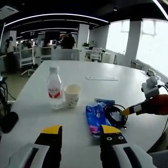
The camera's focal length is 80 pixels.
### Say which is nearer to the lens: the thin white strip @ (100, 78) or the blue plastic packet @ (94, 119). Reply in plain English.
Comparing how far the thin white strip @ (100, 78) and the blue plastic packet @ (94, 119) are from the camera, the nearer is the blue plastic packet.

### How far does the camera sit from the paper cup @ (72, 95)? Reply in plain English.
From the lens, the paper cup @ (72, 95) is about 28.9 centimeters away.

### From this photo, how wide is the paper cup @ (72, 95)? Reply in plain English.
The paper cup @ (72, 95) has a width of 5.3 centimeters.

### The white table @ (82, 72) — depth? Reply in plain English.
The white table @ (82, 72) sits 69.7 centimeters from the camera.

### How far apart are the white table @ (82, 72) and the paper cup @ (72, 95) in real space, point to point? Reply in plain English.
The vector from the white table @ (82, 72) to the paper cup @ (72, 95) has a length of 44.8 centimeters.

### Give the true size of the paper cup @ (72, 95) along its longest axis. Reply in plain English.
The span of the paper cup @ (72, 95) along its longest direction is 9.7 centimeters.

